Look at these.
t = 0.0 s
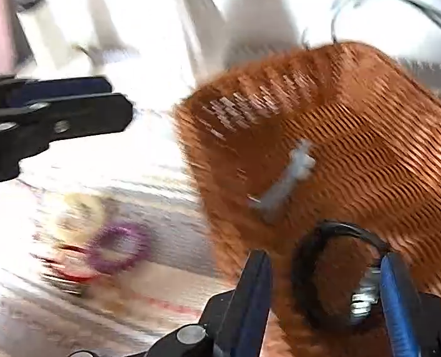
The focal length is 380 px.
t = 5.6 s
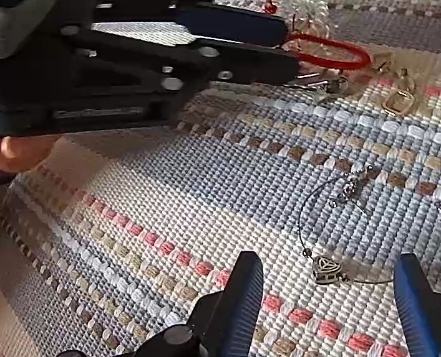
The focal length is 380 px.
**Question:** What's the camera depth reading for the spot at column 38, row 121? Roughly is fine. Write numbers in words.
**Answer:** fourteen centimetres

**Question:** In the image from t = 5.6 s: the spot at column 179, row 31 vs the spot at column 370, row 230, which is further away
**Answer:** the spot at column 179, row 31

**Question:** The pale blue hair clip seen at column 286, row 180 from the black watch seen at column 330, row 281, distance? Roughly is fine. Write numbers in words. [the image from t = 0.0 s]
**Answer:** nine centimetres

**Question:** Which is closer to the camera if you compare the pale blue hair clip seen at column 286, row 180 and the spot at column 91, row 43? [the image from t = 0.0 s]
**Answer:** the pale blue hair clip seen at column 286, row 180

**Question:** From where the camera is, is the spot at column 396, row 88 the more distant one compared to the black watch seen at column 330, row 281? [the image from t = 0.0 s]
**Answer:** yes

